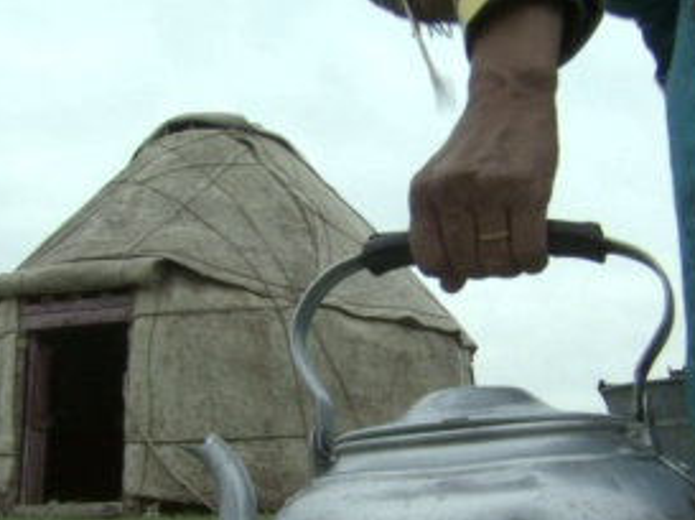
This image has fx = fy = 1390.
Operator: The length of the kettle lid at pixel (479, 416) is what?
Robot: 0.163 meters
Operator: the kettle handle at pixel (400, 258) broader than 0.1 meters
Return a boolean.
Robot: true
